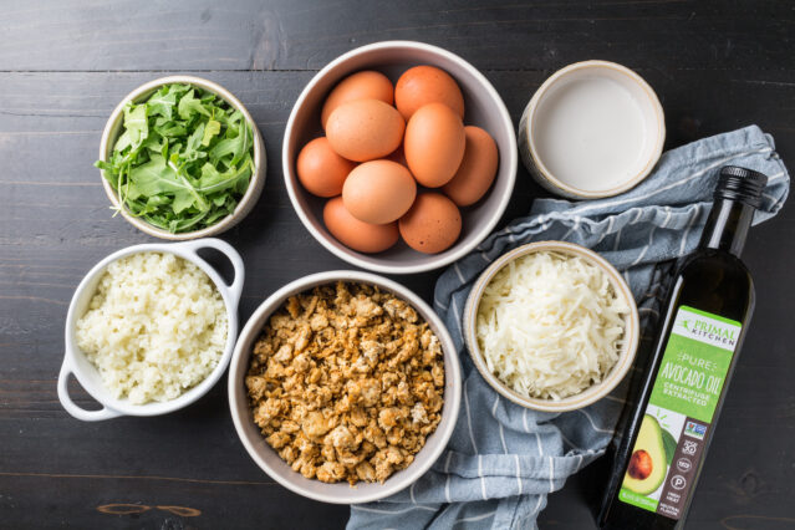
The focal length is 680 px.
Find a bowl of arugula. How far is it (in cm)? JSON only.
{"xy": [182, 158], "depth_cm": 48.6}
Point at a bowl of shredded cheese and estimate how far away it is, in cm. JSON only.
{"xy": [551, 326], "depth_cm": 47.9}
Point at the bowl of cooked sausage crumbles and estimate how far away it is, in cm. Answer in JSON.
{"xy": [344, 386], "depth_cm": 48.2}
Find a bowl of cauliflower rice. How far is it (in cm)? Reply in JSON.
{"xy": [151, 330], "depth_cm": 49.8}
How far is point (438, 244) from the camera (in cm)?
47.1
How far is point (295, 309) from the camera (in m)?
0.491
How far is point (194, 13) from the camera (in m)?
0.547
